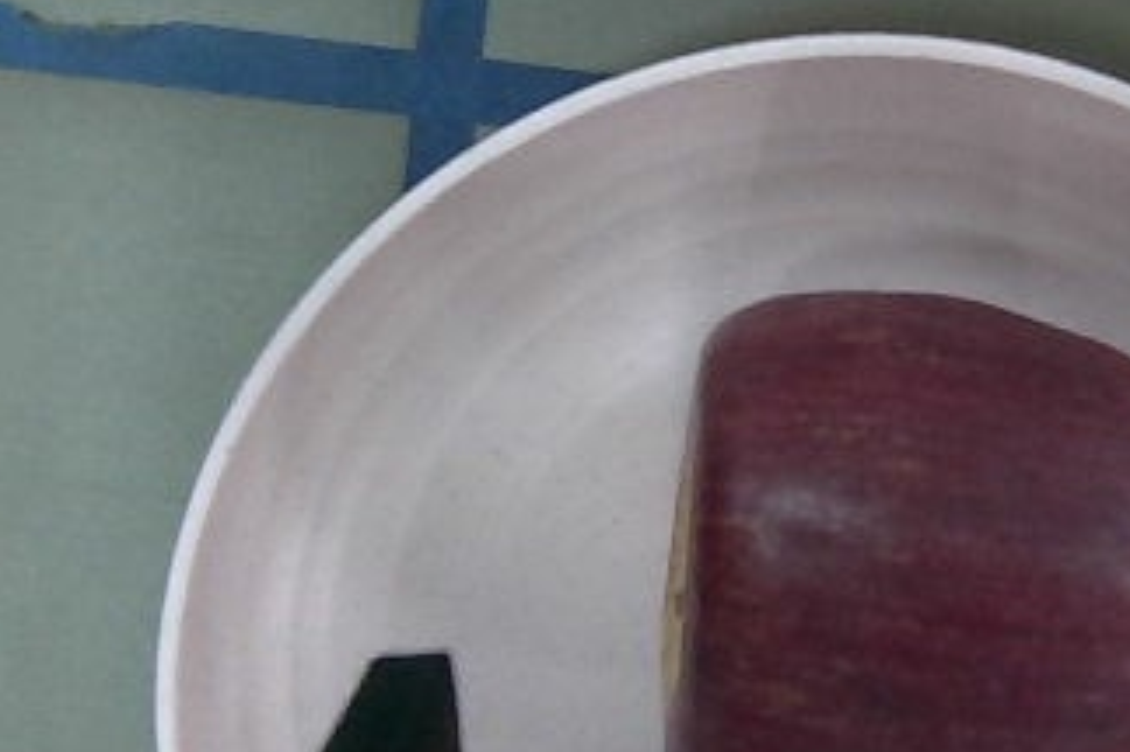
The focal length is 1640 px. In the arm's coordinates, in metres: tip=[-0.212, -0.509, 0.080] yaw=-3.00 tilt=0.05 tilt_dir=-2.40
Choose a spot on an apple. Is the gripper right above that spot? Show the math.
Apple: pixel (939, 603)
Where the gripper would land: (913, 650)
Gap right in the image: about 0.003 m
Gap up in the image: about 0.005 m
Image right, in the arm's axes = (cos(yaw), sin(yaw)) = (cos(-3.00), sin(-3.00)) = (-0.990, -0.141)
Image up, in the arm's axes = (-sin(yaw), cos(yaw)) = (0.141, -0.990)
Move = gap right * image right + gap up * image up = 0.003 * (-0.990, -0.141) + 0.005 * (0.141, -0.990) = (-0.002, -0.005) m
New position = tip + move = (-0.212, -0.509) + (-0.002, -0.005) = (-0.214, -0.514) m
Length of the move = sqrt((-0.002)^2 + (-0.005)^2) = 0.005 m
Lined up (within 0.02 m)? 0.005 < 0.02, so yes
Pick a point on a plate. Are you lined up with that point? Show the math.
Plate: pixel (442, 470)
Where the gripper would land: (913, 650)
Gap right in the image: about -0.064 m
Gap up in the image: about 0.001 m
Image right, in the arm's axes = (cos(yaw), sin(yaw)) = (cos(-3.00), sin(-3.00)) = (-0.990, -0.141)
Image up, in the arm's axes = (-sin(yaw), cos(yaw)) = (0.141, -0.990)
Move = gap right * image right + gap up * image up = -0.064 * (-0.990, -0.141) + 0.001 * (0.141, -0.990) = (0.064, 0.008) m
New position = tip + move = (-0.212, -0.509) + (0.064, 0.008) = (-0.148, -0.501) m
Length of the move = sqrt(0.064^2 + 0.008^2) = 0.064 m
Lined up (within 0.02 m)? 0.064 >= 0.02, so no
